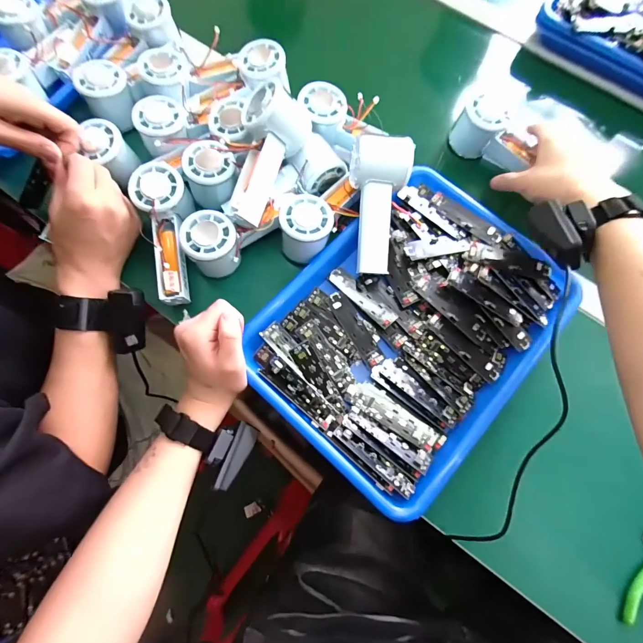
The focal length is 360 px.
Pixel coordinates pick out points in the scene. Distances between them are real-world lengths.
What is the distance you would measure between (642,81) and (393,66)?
0.906 m

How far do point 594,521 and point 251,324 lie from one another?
16.29 inches

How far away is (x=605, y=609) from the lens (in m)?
0.352

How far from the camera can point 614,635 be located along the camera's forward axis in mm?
341

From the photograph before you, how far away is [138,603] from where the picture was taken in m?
0.297

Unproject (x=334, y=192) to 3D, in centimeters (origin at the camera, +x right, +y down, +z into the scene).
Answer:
(1.5, -15.2, 42.8)

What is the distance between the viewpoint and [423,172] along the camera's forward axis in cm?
44.4

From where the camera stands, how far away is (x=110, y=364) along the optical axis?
40.6 cm

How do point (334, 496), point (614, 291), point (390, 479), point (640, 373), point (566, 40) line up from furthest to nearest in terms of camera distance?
point (566, 40) > point (334, 496) > point (390, 479) > point (614, 291) > point (640, 373)

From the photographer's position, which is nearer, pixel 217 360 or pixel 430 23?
pixel 217 360

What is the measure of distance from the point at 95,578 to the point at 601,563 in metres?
0.469

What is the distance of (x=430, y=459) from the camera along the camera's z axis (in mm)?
359

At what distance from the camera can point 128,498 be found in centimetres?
32.0

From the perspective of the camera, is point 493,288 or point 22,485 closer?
point 22,485

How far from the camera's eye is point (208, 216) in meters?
0.388

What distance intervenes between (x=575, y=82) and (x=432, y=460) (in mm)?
612

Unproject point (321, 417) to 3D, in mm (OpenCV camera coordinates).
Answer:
(0, 100, 378)

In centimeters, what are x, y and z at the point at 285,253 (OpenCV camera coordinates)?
(-4.4, -8.3, 44.3)

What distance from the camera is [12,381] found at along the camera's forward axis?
1.172 feet

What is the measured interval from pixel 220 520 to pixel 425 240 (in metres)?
0.909

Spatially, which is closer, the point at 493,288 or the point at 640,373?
the point at 640,373

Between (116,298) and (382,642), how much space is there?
1.460ft

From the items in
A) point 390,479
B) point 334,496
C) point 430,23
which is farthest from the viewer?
point 430,23
